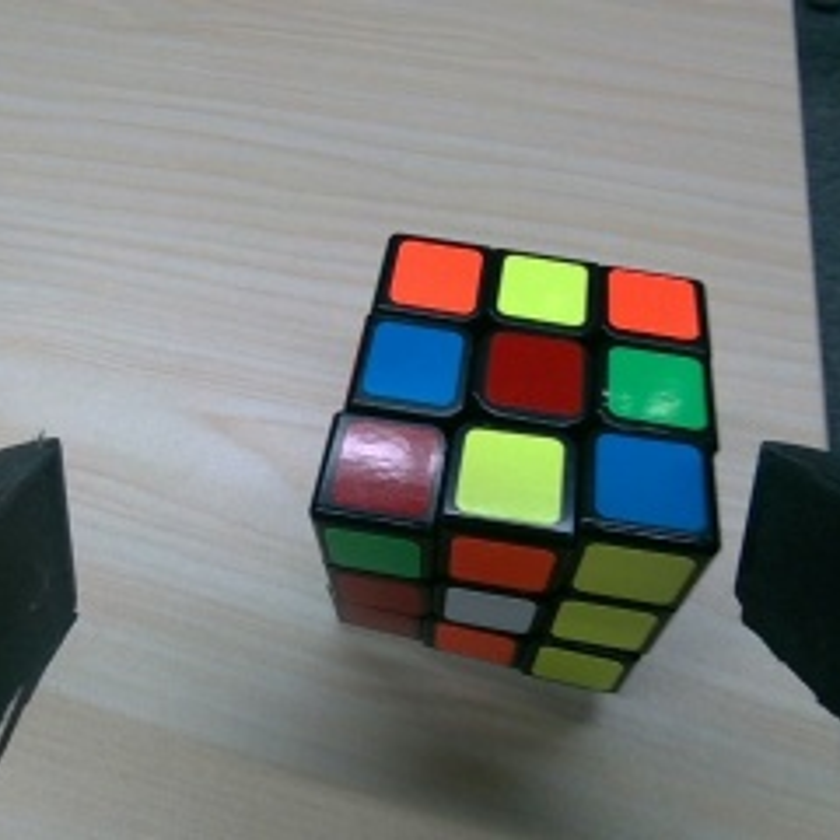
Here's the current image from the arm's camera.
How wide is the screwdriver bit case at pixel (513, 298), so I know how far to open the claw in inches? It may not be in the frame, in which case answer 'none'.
none

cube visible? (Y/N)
Y.

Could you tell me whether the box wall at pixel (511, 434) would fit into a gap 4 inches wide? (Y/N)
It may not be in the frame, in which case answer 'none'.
none

